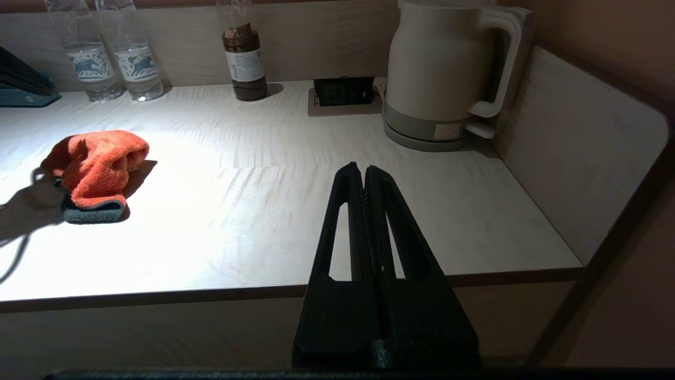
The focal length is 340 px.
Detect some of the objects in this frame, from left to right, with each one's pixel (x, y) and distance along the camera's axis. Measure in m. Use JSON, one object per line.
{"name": "clear plastic water bottle", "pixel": [73, 22], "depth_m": 0.590}
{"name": "orange cloth", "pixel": [94, 167], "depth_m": 0.399}
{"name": "clear plastic water bottle", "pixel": [121, 28], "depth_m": 0.592}
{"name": "brown bottle", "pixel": [241, 43], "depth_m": 0.590}
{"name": "black power outlet box", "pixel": [344, 91], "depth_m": 0.632}
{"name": "beige electric kettle", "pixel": [440, 62], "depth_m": 0.421}

